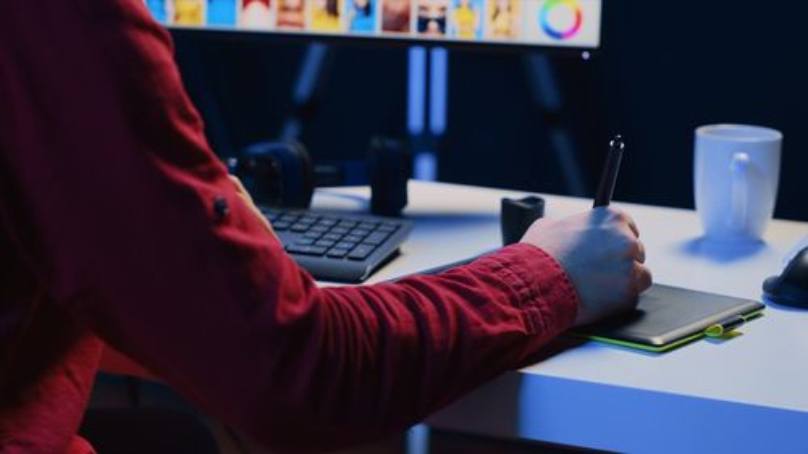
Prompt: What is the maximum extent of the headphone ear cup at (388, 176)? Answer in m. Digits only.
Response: 0.075

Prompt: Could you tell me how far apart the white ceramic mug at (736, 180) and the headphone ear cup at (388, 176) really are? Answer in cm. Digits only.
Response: 34.2

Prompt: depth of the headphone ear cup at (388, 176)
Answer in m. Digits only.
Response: 1.861

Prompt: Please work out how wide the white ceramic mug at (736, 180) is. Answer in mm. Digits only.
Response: 78

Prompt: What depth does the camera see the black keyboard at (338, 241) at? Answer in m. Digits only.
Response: 1.668

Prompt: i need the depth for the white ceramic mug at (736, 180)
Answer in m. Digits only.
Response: 1.760

